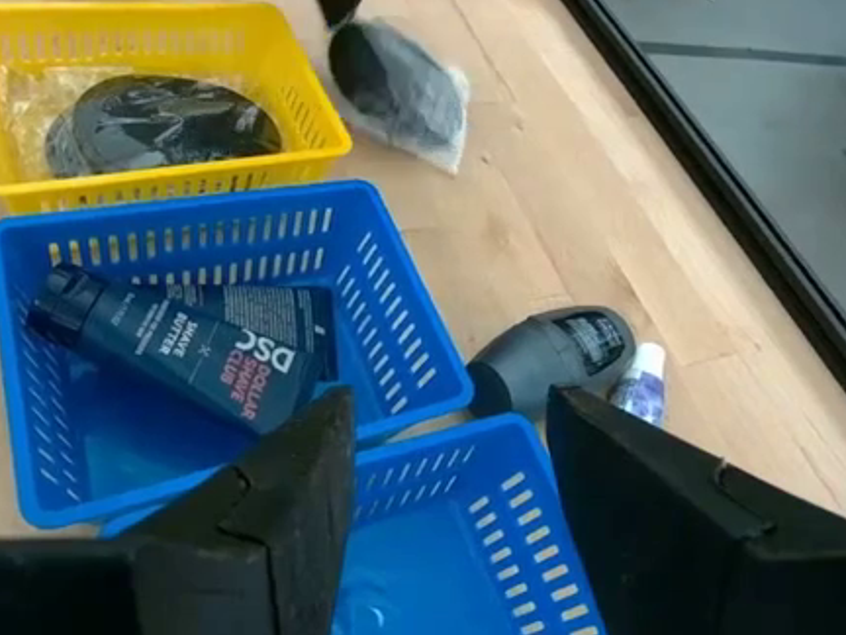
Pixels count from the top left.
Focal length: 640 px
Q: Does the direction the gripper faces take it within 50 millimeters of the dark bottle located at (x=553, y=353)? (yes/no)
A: No
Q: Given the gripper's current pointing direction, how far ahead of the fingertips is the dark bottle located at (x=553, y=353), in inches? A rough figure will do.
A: 6 inches
